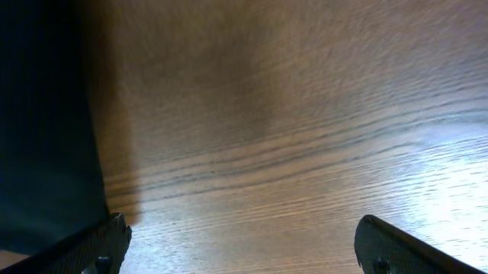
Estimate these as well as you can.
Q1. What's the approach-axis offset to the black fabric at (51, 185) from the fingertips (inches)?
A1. Roughly 3 inches

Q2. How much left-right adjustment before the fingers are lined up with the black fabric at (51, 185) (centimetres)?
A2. 15 centimetres to the left

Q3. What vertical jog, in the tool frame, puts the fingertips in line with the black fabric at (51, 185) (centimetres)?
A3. 4 centimetres down

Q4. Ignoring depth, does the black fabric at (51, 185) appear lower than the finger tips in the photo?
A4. No

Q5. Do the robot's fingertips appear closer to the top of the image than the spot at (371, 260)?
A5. Yes

